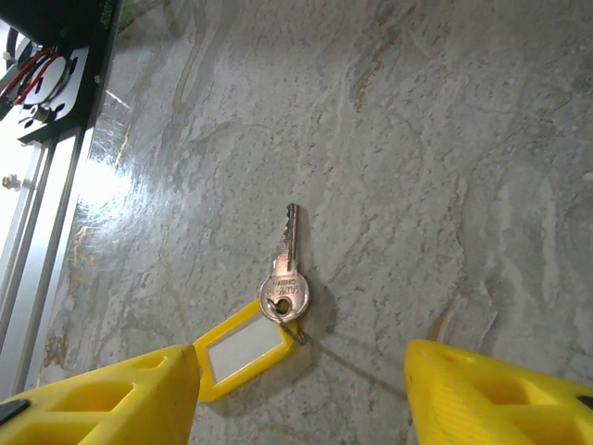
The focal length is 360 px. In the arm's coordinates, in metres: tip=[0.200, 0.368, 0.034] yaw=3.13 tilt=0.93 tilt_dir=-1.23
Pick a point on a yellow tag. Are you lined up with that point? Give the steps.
Yellow tag: at (246, 345)
Going straight down, the gripper lands at: (327, 362)
Error right in the image ≈ -0.029 m
Error up in the image ≈ 0.007 m
Image right, in the arm's axes = (cos(yaw), sin(yaw)) = (cos(3.13), sin(3.13)) = (-1.000, 0.012)
Image up, in the arm's axes = (-sin(yaw), cos(yaw)) = (-0.012, -1.000)
Move = error right × image right + error up × image up = -0.029 × (-1.000, 0.012) + 0.007 × (-0.012, -1.000) = (0.029, -0.007) m
Target = tip + move = (0.200, 0.368) + (0.029, -0.007) = (0.229, 0.361) m
Distance to move = √(0.029² + (-0.007)²) = 0.030 m
Lined up (within 0.02 m)? 0.030 ≥ 0.02, so no
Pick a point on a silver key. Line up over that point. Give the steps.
Silver key: at (284, 291)
Going straight down, the gripper lands at: (327, 362)
Error right in the image ≈ -0.013 m
Error up in the image ≈ 0.023 m
Image right, in the arm's axes = (cos(yaw), sin(yaw)) = (cos(3.13), sin(3.13)) = (-1.000, 0.012)
Image up, in the arm's axes = (-sin(yaw), cos(yaw)) = (-0.012, -1.000)
Move = error right × image right + error up × image up = -0.013 × (-1.000, 0.012) + 0.023 × (-0.012, -1.000) = (0.013, -0.023) m
Target = tip + move = (0.200, 0.368) + (0.013, -0.023) = (0.213, 0.345) m
Distance to move = √(0.013² + (-0.023)²) = 0.026 m
Lined up before the move (within 0.02 m)? 0.026 ≥ 0.02, so no
